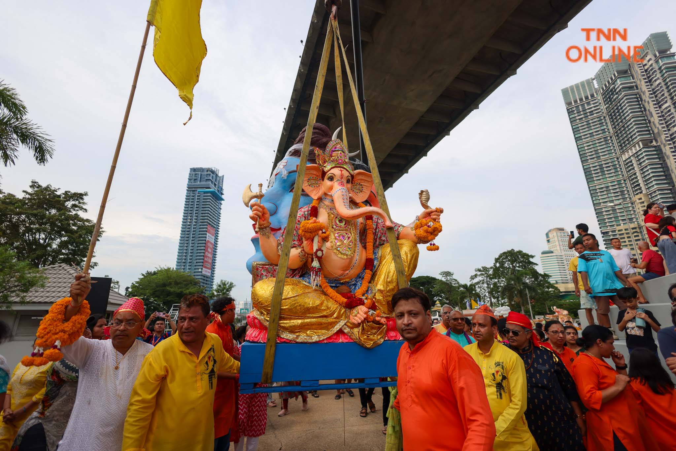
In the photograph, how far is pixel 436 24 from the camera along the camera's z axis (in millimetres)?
5504

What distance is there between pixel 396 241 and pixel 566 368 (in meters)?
1.79

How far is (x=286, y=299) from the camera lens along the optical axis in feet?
9.30

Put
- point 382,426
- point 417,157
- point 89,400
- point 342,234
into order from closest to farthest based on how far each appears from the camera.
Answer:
point 89,400, point 342,234, point 382,426, point 417,157

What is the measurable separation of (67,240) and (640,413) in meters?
22.4

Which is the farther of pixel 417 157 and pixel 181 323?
pixel 417 157

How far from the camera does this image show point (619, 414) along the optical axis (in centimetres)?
237

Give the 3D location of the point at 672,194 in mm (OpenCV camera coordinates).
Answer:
(32982, -3056, 29625)

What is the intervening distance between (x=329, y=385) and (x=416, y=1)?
5.99 metres

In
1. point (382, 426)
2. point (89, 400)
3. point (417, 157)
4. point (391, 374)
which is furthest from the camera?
point (417, 157)

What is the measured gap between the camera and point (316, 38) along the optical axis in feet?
18.0

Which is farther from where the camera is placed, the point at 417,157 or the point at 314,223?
the point at 417,157

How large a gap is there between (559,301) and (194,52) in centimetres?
3943

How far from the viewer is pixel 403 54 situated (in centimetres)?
610

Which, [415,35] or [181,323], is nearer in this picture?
[181,323]

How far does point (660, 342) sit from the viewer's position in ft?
9.25

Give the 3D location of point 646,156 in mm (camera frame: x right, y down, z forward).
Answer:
(32637, -7272, 31859)

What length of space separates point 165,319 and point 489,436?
6.44 metres

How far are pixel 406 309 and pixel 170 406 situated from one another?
1.65 metres

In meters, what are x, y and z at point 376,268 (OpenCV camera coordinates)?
(0.44, 0.49, 3.45)

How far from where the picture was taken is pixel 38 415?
2135 mm

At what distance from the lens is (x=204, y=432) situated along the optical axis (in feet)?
6.66

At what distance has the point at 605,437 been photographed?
7.79ft
